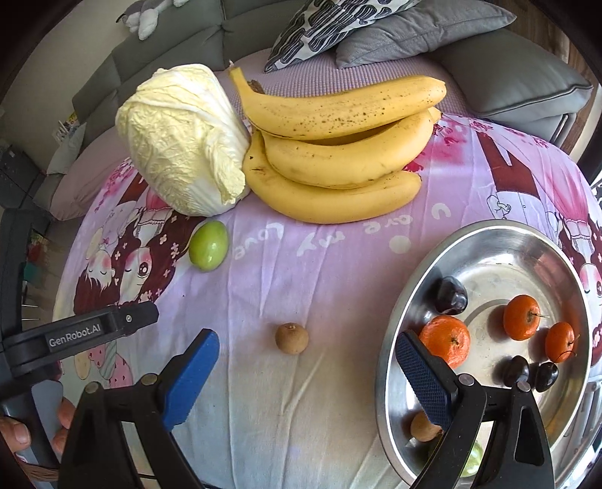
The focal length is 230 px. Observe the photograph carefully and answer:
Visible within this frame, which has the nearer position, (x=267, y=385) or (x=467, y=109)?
(x=267, y=385)

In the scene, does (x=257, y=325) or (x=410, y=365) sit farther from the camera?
(x=257, y=325)

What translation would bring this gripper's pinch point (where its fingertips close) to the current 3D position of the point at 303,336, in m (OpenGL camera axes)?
(-0.002, -0.016, -0.038)

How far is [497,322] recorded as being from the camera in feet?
0.465

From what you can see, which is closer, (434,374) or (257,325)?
(434,374)

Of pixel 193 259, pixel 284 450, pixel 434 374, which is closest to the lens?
pixel 434 374

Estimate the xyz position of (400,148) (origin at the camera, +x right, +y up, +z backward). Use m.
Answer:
(0.078, 0.095, -0.160)

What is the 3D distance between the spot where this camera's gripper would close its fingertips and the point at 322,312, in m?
0.055

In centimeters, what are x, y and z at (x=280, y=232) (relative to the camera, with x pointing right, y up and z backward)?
(-2.4, 3.1, -21.9)

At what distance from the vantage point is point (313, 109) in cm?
14.4

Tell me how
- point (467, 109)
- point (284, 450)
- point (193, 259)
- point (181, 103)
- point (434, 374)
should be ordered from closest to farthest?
point (434, 374) < point (181, 103) < point (284, 450) < point (193, 259) < point (467, 109)

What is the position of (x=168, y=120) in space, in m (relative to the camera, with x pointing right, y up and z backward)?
(-0.093, 0.099, -0.114)

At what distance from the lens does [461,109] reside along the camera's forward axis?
25.2 centimetres

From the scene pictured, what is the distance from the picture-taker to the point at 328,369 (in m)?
0.164

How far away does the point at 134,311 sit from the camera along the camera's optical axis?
13.2 cm

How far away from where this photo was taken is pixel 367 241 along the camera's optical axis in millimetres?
197

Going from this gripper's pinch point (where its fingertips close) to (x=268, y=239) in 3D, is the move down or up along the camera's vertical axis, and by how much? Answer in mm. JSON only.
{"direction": "up", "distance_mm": 61}

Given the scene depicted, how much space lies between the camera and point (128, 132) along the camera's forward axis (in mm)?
108

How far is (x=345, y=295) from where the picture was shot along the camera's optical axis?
7.22 inches

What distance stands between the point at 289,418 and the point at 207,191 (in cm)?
20.3

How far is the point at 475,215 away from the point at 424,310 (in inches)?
4.64

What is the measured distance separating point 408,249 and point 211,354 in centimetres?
16.8

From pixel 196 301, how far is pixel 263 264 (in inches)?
3.19

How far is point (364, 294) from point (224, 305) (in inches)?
4.98

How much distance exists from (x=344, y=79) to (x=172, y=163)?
35.2cm

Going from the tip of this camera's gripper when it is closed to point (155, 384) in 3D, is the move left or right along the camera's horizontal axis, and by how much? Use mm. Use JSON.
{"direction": "left", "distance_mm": 55}

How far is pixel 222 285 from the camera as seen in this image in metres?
0.212
